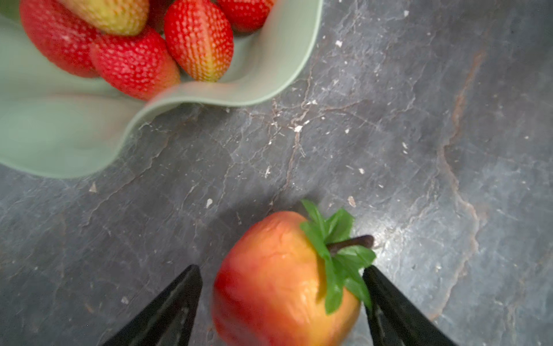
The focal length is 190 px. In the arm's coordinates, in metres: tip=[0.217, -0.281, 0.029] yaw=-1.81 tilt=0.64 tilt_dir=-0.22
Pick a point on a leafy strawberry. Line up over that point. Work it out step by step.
Leafy strawberry: pixel (270, 278)
Where the gripper would land: (277, 279)
Offset right in the image ≈ -0.002 m
Offset up in the image ≈ 0.009 m
Image right, in the arm's axes = (cos(yaw), sin(yaw)) = (cos(-1.81), sin(-1.81)) = (-0.237, -0.972)
Image up, in the arm's axes = (-sin(yaw), cos(yaw)) = (0.972, -0.237)
Move = offset right × image right + offset up × image up = -0.002 × (-0.237, -0.972) + 0.009 × (0.972, -0.237) = (0.009, 0.000) m
New position = tip + move = (0.217, -0.281) + (0.009, 0.000) = (0.226, -0.281) m
Distance to move = √(0.009² + 0.000²) = 0.009 m
Already lined up (within 0.02 m)? 0.009 < 0.02, so yes
